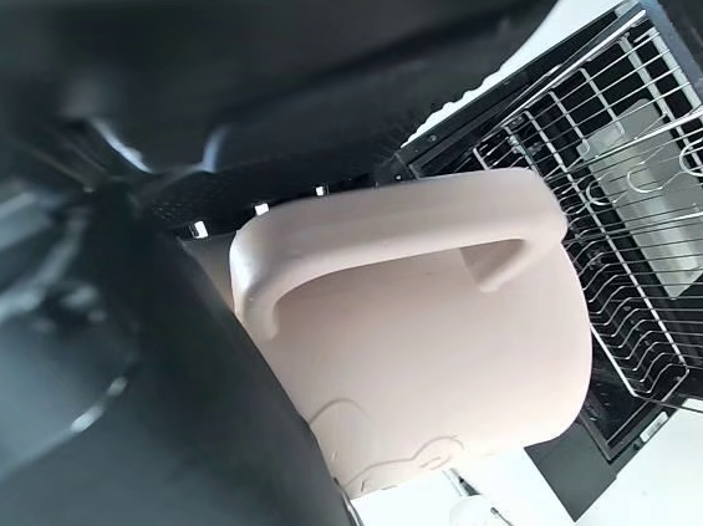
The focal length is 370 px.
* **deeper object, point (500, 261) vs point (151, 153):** point (500, 261)
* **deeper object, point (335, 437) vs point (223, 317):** point (335, 437)
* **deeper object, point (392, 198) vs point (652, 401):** point (652, 401)
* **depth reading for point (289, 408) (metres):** 0.076
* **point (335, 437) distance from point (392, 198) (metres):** 0.059
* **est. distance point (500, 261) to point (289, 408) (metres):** 0.060
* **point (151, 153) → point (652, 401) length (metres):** 0.705
